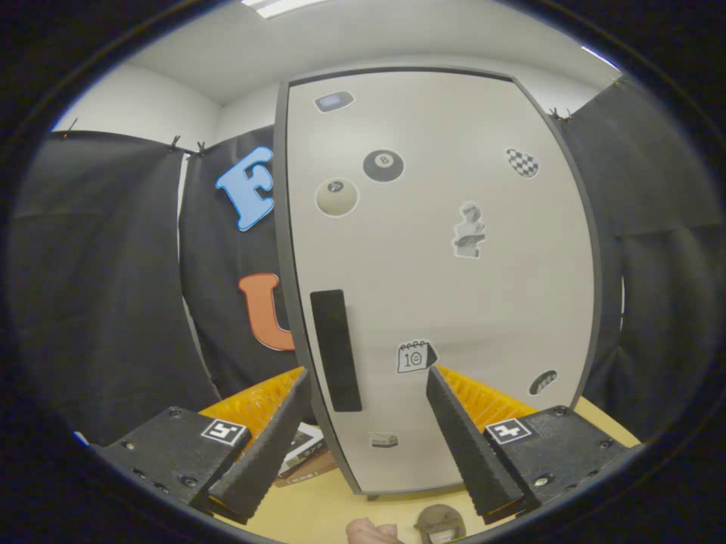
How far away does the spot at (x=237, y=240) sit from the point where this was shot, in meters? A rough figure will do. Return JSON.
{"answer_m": 0.92}
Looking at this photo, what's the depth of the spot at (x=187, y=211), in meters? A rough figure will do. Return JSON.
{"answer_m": 0.90}
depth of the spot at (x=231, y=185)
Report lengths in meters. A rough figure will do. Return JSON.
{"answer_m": 0.93}
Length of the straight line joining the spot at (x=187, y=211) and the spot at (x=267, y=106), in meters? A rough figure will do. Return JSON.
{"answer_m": 1.35}
